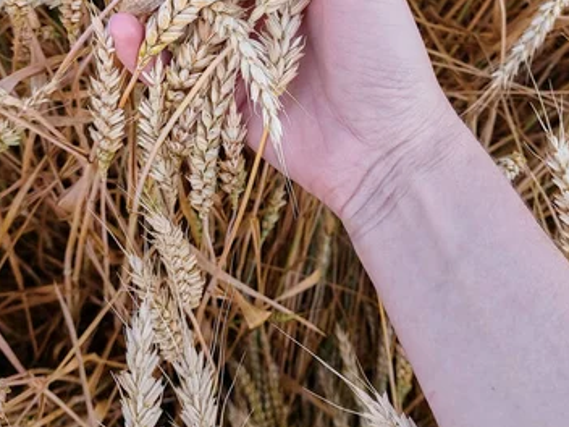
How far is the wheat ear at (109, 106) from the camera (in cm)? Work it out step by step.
Edge pixels: (105, 28), (101, 171)
Real size ≈ 5.5 cm
Size in the image = √((105 - 101)² + (171 - 28)²) = 143 px
Focal length ≈ 810 px
Distance from the camera = focal length × real size / size in the image = 810 × 5.5 / 143 = 31.2 cm
